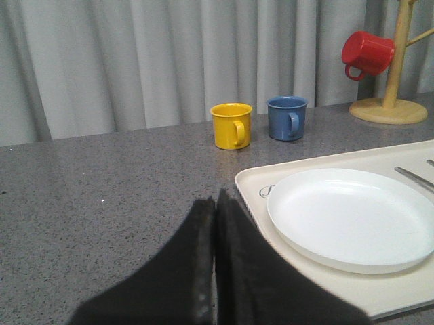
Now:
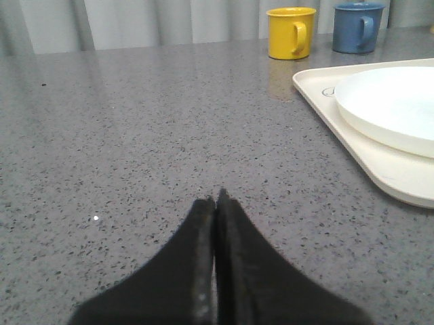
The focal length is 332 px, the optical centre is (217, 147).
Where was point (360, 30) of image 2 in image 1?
[289, 123]
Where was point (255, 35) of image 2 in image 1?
[202, 118]
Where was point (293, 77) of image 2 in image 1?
[235, 178]
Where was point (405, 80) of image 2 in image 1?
[324, 181]
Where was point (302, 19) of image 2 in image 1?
[240, 119]
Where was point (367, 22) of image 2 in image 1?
[293, 119]
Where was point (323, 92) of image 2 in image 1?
[260, 192]
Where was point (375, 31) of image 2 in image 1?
[301, 124]
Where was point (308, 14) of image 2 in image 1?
[245, 114]
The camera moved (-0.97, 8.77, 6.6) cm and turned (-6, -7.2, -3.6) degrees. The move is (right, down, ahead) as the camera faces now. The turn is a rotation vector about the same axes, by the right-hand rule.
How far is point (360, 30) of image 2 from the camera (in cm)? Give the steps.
Same point in image 1: (289, 123)
Lens distortion: small
With the camera's turn undone = (289, 123) rotated by (6, 7.2, 3.6) degrees = (338, 92)
Shift in y = 92 - 30 = 62 px
Pixels from centre = 92 - 147 = -55 px
Depth = (focal length × move down - pixels from centre × move ahead) / shift = (332 × 8.77 - (-55) × 6.6) / 62 = (2911.64 - (-363)) / 62 = 3274.64 / 62 = 52.8 cm
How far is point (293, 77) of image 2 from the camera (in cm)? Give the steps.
Same point in image 1: (235, 178)
Lens distortion: small
With the camera's turn undone = (235, 178) rotated by (6, 7.2, 3.6) degrees = (276, 146)
Shift in y = 146 - 77 = 69 px
Pixels from centre = 146 - 147 = -1 px
Depth = (focal length × move down - pixels from centre × move ahead) / shift = (332 × 8.77 - (-1) × 6.6) / 69 = (2911.64 - (-6.6)) / 69 = 2918.24 / 69 = 42.3 cm
